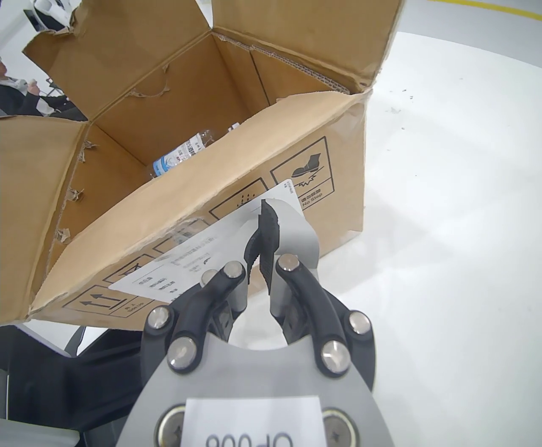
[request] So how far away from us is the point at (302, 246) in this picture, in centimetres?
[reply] Approx. 9.0 centimetres
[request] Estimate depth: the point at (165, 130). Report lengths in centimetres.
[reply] Approx. 35.4 centimetres
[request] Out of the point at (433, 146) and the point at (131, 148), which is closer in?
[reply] The point at (433, 146)
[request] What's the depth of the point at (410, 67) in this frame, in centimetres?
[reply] Approx. 30.4 centimetres
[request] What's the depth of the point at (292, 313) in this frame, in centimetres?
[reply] Approx. 8.0 centimetres
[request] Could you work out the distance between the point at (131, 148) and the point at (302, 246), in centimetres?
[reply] Approx. 39.0 centimetres
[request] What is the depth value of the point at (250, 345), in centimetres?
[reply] Approx. 21.4 centimetres
